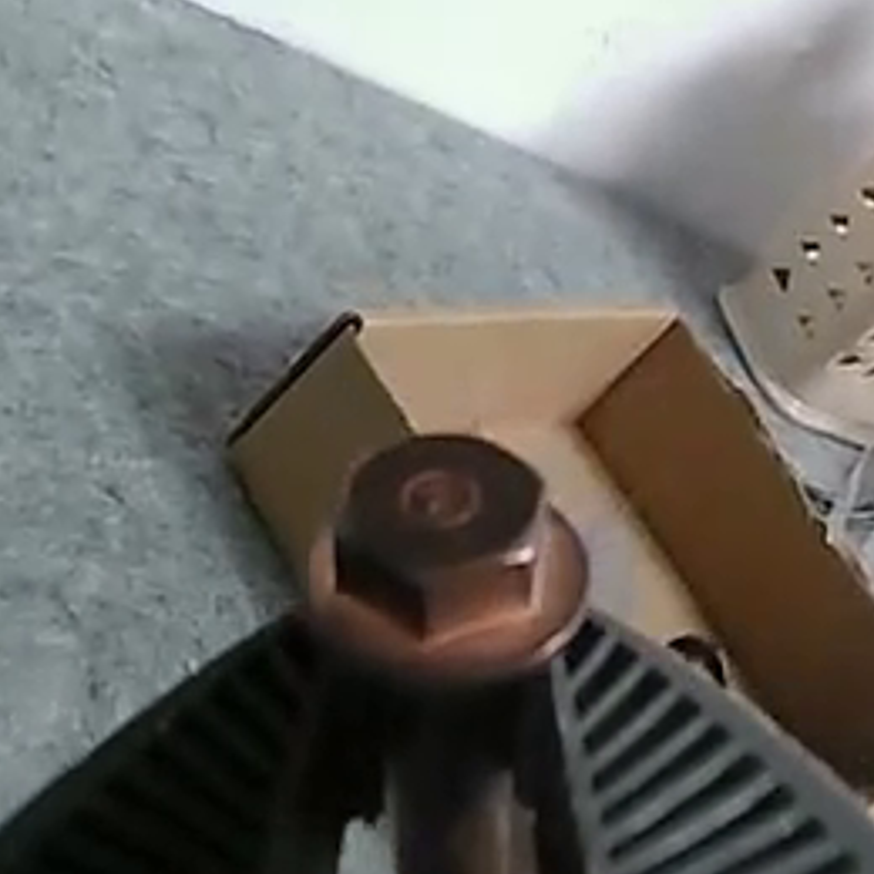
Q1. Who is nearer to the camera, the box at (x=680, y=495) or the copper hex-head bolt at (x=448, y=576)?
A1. the copper hex-head bolt

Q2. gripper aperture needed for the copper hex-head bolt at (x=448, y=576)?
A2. 2.0 cm

